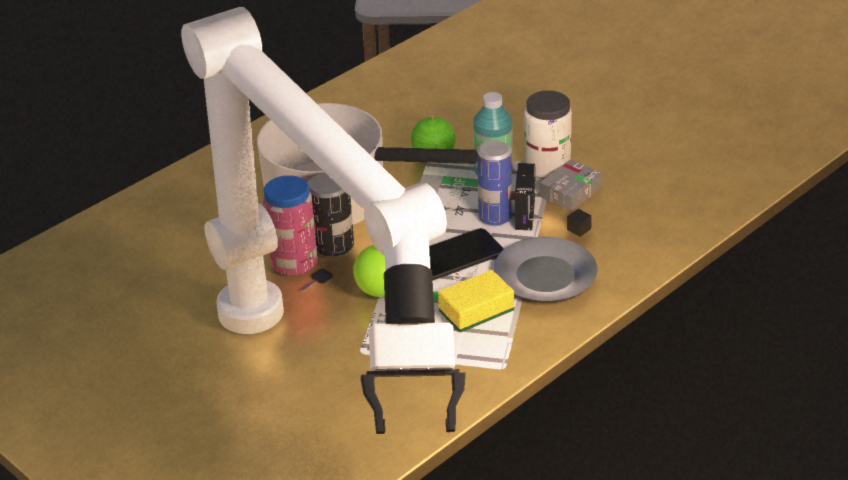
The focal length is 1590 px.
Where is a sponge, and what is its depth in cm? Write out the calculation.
Location: (476, 301)
Endpoints: (467, 279), (484, 321)
Span in the image = sqrt((484 - 467)^2 + (321 - 279)^2) = 45 px
Real span: about 7.0 cm
Depth = focal length * real span / span in the image = 1590 * 7.0 / 45 = 247.3 cm
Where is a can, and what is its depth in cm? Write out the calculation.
Location: (494, 183)
Endpoints: (494, 140), (494, 225)
Span in the image = 225 - 140 = 85 px
Real span: about 13.9 cm
Depth = focal length * real span / span in the image = 1590 * 13.9 / 85 = 260.0 cm
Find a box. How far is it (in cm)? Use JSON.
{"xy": [570, 185], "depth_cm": 255.6}
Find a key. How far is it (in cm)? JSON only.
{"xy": [319, 278], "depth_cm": 243.0}
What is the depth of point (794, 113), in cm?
275.4
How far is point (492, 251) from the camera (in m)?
2.460
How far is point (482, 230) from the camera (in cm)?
250.3
